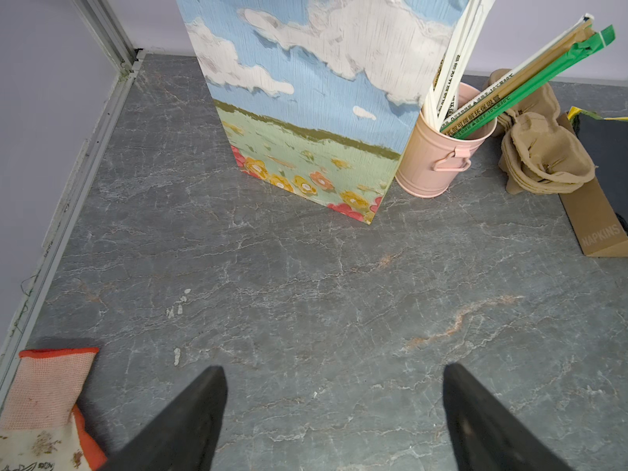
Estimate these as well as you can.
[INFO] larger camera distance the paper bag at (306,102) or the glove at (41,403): the glove
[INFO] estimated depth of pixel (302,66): 208 mm
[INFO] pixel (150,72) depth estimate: 483 mm
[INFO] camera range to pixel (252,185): 398 mm
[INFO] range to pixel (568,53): 235 mm
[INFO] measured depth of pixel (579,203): 362 mm
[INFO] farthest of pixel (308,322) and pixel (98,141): pixel (98,141)
